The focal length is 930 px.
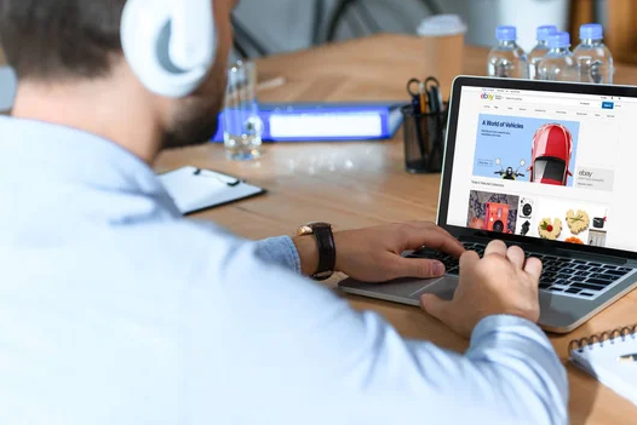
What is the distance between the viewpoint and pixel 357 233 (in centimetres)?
128

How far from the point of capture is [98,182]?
0.79 m

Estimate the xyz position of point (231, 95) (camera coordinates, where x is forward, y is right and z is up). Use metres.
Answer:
(1.94, -0.18, 0.25)

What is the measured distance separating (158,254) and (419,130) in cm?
101

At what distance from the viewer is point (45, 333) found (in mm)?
745

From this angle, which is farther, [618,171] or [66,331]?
[618,171]

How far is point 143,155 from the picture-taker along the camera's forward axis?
2.80ft

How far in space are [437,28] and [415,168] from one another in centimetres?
57

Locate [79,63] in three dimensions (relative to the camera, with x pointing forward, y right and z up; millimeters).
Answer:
(809, -209, 130)

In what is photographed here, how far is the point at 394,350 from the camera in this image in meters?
0.77

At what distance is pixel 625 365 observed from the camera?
3.23ft

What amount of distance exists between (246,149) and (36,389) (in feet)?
3.93

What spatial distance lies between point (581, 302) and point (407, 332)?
8.5 inches

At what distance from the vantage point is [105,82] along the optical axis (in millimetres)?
823

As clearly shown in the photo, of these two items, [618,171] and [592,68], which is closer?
[618,171]

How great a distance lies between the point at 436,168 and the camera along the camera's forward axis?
1696 mm

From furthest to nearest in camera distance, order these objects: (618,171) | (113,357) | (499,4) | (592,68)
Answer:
(499,4)
(592,68)
(618,171)
(113,357)

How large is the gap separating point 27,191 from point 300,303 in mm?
248

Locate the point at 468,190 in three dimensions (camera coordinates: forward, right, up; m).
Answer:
(1.35, 0.22, 0.03)

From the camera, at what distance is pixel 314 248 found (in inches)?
49.9

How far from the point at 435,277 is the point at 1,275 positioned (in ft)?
2.09

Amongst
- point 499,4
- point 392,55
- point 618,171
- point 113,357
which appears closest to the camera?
point 113,357

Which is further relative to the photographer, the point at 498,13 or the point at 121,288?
the point at 498,13
